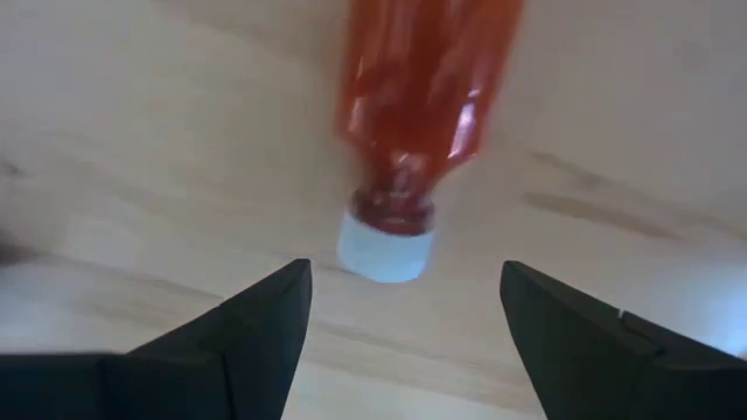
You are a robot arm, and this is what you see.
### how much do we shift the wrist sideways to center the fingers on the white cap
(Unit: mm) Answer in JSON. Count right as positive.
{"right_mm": -7}

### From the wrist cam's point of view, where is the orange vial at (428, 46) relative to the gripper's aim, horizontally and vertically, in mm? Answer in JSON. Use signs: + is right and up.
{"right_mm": 3, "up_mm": 61}

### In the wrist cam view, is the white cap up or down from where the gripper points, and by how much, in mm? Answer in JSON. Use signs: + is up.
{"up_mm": 4}

